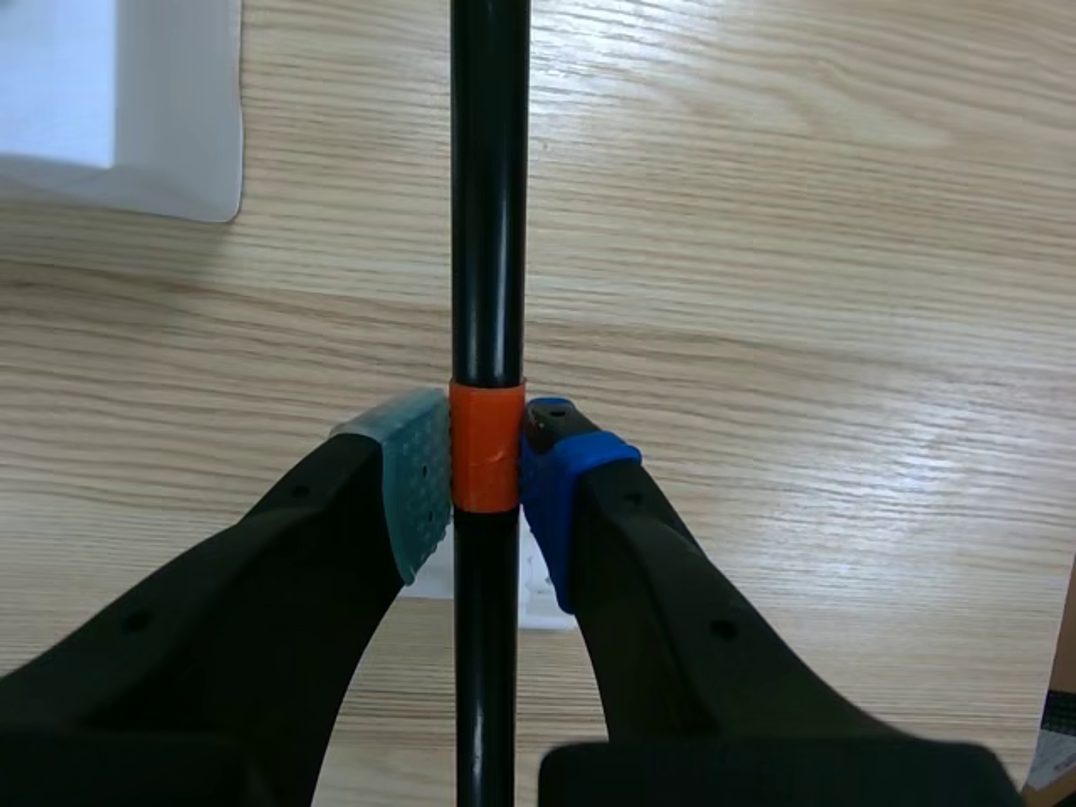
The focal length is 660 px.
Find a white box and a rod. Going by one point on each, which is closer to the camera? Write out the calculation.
White box: at (118, 101), depth ≈ 14.4 cm
Rod: at (490, 202), depth ≈ 10.6 cm
Comparison: 10.6 < 14.4
Answer: rod
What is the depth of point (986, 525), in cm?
27.0
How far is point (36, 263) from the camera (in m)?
0.219
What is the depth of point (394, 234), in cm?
23.0
